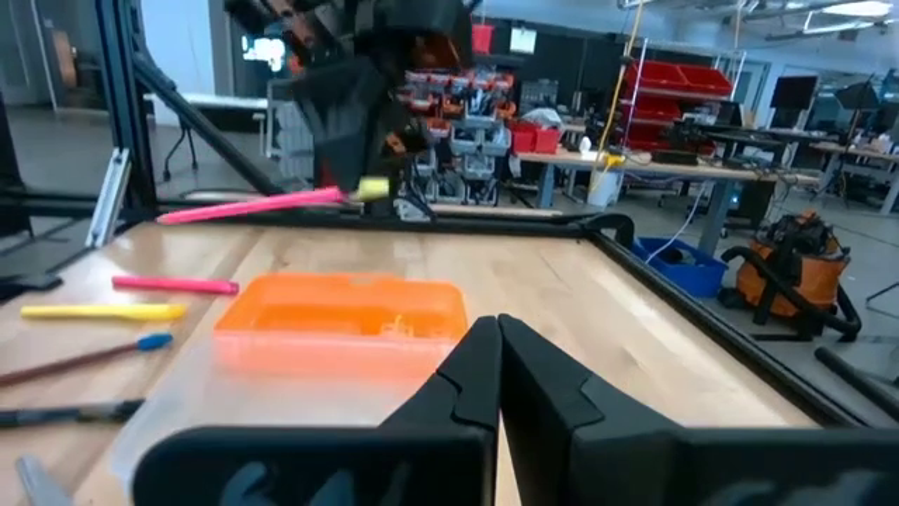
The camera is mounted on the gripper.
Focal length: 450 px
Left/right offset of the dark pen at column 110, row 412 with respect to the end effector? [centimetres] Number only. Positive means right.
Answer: -25.0
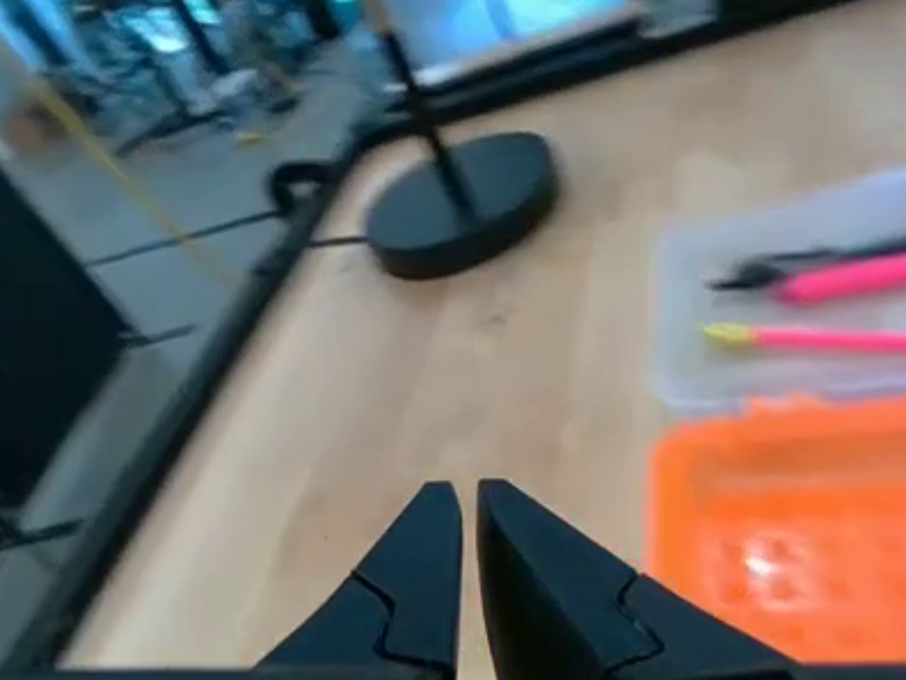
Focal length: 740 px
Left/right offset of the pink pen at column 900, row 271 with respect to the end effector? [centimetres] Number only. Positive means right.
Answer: +22.0
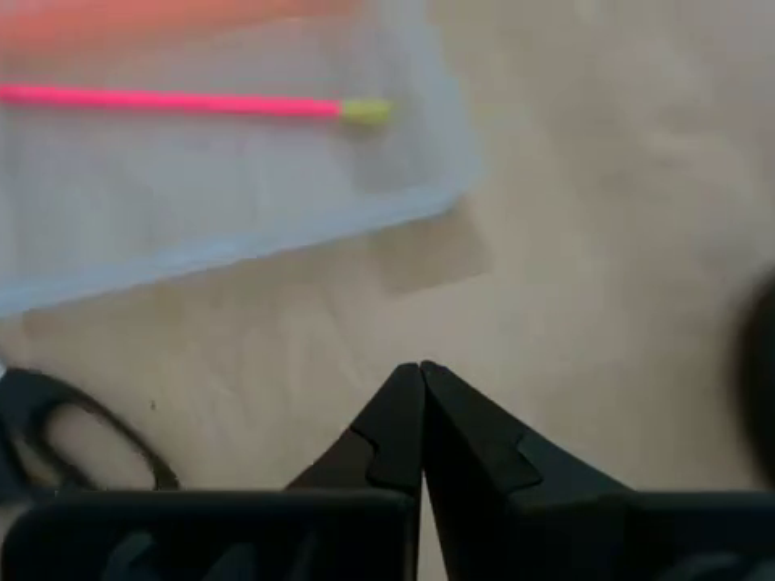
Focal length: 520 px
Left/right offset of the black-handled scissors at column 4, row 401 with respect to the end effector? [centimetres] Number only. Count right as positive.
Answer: -14.4
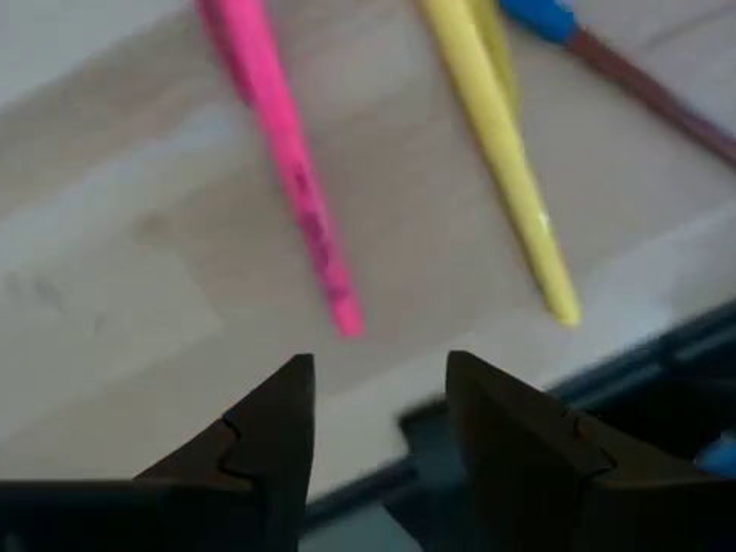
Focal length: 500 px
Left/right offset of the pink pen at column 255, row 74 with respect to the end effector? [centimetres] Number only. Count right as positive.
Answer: -3.4
